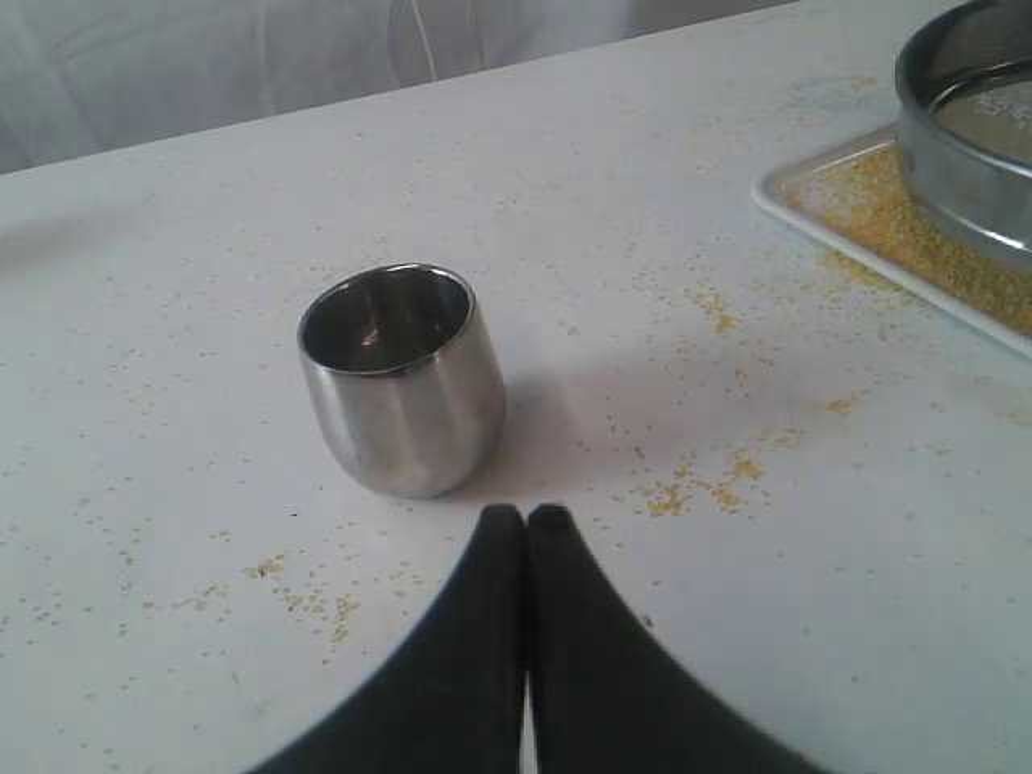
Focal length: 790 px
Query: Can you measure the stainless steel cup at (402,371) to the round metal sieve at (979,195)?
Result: 24.3 centimeters
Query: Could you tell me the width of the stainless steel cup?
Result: 6.8 centimeters
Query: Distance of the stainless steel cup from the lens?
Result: 26.8 centimeters
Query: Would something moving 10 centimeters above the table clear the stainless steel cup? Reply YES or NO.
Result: YES
